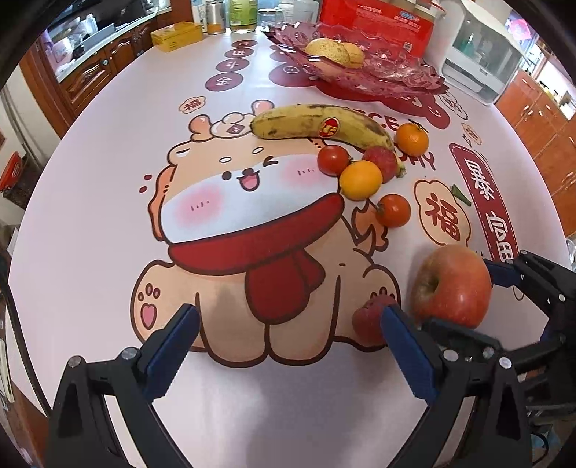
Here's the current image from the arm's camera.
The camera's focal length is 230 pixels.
the surface at (x=352, y=291) range from camera = 15.2 cm
measured depth of the surface at (x=450, y=228) = 18.3 cm
the surface at (x=472, y=275) depth value = 10.2 cm
Distance (the surface at (x=197, y=273), the surface at (x=352, y=291)) = 11.0 cm
depth order the surface at (x=324, y=209) vs the surface at (x=197, y=273) - farther = the surface at (x=324, y=209)
